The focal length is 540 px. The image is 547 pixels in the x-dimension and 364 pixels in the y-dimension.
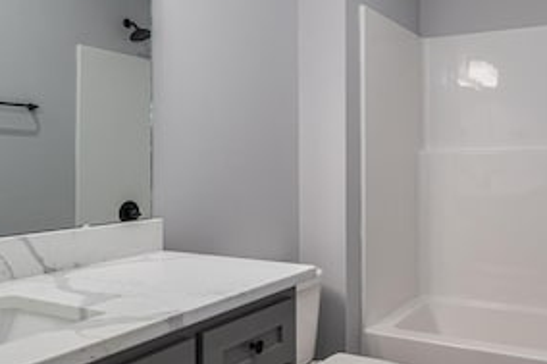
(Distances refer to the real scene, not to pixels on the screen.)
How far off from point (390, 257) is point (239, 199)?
947 millimetres

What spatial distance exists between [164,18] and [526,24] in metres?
1.92

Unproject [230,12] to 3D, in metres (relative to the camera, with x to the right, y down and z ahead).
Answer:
(-0.15, -0.63, 2.02)

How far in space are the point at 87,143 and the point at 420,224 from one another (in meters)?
1.96

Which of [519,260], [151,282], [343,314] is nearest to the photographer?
[151,282]

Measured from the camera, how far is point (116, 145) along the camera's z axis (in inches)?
64.9

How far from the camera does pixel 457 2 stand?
2890mm

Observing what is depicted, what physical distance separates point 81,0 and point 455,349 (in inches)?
73.0

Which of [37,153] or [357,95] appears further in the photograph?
[357,95]

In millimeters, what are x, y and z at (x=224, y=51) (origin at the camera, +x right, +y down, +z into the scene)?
(-166, -477, 1999)

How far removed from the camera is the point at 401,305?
2759mm

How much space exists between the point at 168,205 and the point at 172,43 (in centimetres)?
52

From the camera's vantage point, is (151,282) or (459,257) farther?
(459,257)

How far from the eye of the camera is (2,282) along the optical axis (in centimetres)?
139

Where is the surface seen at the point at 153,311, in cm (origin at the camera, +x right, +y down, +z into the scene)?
(-22, 24, 109)

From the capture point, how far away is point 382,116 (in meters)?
2.56

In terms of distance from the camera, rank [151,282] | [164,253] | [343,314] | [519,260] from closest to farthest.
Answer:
1. [151,282]
2. [164,253]
3. [343,314]
4. [519,260]

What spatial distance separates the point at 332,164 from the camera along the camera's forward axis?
230cm

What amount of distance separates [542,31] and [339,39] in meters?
1.17

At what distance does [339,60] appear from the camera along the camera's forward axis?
227 centimetres

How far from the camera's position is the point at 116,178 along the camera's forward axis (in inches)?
65.0

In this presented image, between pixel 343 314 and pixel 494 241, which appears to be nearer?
pixel 343 314

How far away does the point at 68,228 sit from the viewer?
154 centimetres
